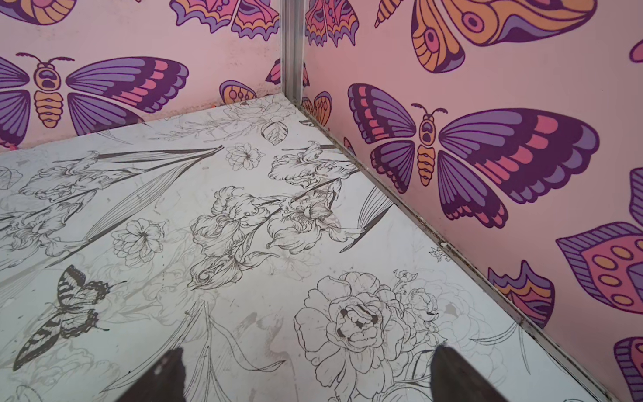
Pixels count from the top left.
The range from the camera to the surface at (527,396) is 0.244 meters.
The range from the camera to the surface at (156,207) is 0.352 meters.
The range from the camera to the surface at (213,249) is 0.316 meters.
The range from the camera to the surface at (557,335) is 0.319 meters.
The range from the camera to the surface at (18,250) is 0.294 meters.
The range from the camera to the surface at (511,394) is 0.245 meters.
The actual distance between the surface at (557,335) and the surface at (156,207) is close to 0.466 meters.
